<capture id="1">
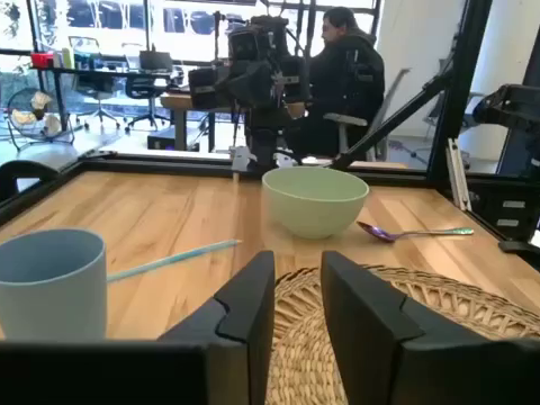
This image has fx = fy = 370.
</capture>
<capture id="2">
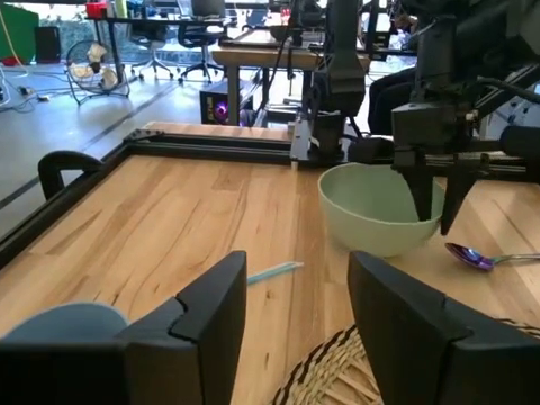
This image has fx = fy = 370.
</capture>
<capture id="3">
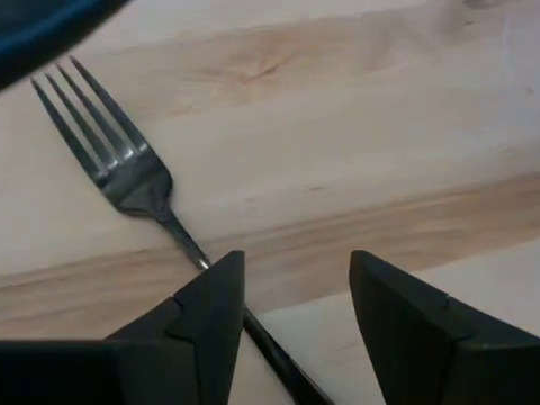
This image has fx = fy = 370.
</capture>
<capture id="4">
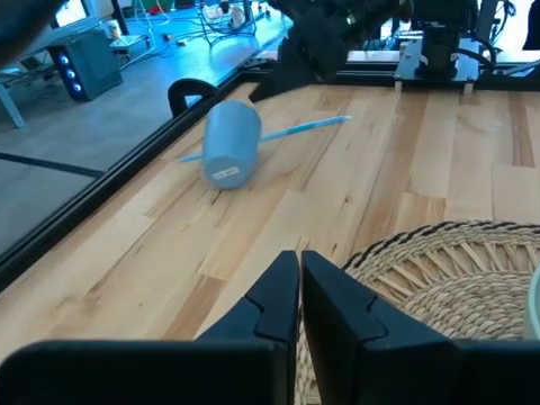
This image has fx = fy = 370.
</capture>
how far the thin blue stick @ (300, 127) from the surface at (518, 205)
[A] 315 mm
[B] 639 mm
A

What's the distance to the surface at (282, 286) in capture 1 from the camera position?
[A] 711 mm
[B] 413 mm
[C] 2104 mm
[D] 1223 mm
B

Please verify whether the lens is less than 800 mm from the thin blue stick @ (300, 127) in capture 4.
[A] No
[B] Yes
B

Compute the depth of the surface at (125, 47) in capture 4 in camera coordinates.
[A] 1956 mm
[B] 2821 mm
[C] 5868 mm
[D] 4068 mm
D

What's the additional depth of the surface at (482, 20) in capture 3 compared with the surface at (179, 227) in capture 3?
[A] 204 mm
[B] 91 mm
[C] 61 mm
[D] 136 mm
C

